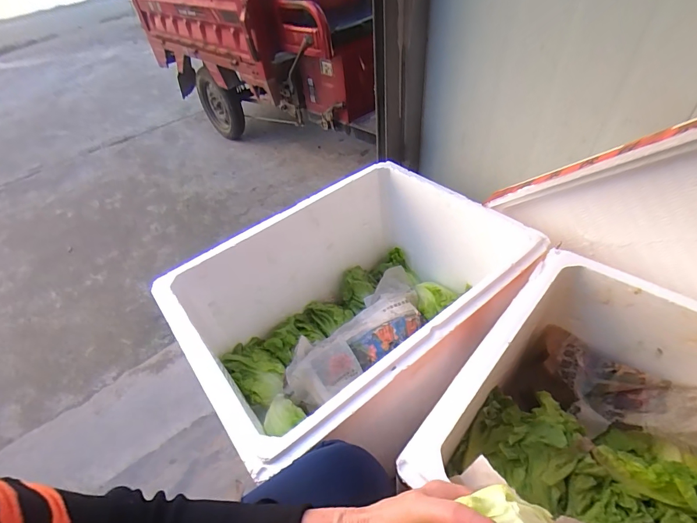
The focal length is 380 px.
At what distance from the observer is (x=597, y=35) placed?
582mm

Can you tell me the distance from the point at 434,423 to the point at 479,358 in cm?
10.9

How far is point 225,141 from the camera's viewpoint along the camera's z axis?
263.7 centimetres

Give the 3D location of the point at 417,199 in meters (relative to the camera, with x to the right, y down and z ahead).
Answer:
(0.164, -0.147, 0.896)

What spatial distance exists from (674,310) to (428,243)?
0.52 metres

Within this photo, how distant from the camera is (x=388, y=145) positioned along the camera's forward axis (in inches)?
39.77

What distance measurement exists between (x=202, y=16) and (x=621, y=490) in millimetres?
2273

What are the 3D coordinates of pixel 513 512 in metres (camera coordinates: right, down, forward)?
(0.112, 0.170, 0.255)

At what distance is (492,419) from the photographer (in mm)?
563

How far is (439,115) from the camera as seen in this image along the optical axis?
3.156 ft

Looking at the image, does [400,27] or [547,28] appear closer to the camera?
[547,28]

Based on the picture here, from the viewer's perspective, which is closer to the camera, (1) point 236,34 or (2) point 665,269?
(2) point 665,269

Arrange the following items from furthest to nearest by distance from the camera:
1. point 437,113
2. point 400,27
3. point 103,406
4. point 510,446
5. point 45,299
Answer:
point 45,299, point 103,406, point 437,113, point 400,27, point 510,446

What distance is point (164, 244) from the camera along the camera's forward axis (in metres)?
1.85

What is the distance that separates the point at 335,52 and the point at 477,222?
1.30m

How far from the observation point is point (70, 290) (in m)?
1.66

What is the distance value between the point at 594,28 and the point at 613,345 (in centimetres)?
51.0

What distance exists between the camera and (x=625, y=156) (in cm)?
51.7

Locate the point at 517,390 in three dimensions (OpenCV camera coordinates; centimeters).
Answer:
(36.9, 28.1, 82.0)

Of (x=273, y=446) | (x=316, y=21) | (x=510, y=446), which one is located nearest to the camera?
(x=273, y=446)

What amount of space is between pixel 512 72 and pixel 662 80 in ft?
0.83

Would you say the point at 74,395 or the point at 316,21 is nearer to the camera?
the point at 74,395

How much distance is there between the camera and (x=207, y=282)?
727 mm
